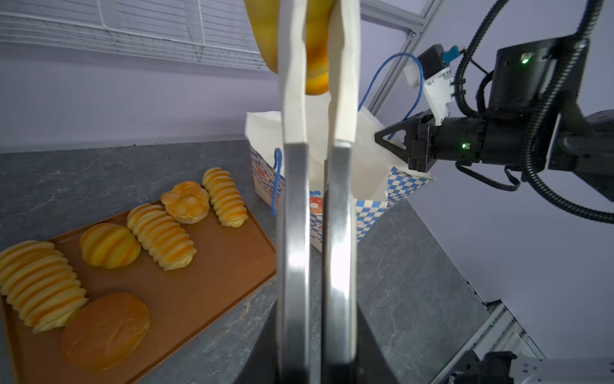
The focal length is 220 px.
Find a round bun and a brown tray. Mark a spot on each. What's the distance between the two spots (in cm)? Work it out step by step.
Round bun: at (105, 332), depth ≈ 30.0 cm
Brown tray: at (188, 296), depth ≈ 39.3 cm
Offset across the image ≈ 6.4 cm
Depth offset = 39.3 − 30.0 = 9.3 cm
Total distance = √(offset across the image² + depth offset²) = √(6.4² + 9.3²) = 11.3 cm
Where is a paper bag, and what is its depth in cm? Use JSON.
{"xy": [384, 180], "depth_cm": 35.4}
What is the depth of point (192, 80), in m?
0.525
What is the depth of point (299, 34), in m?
0.067
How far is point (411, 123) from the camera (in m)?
0.310
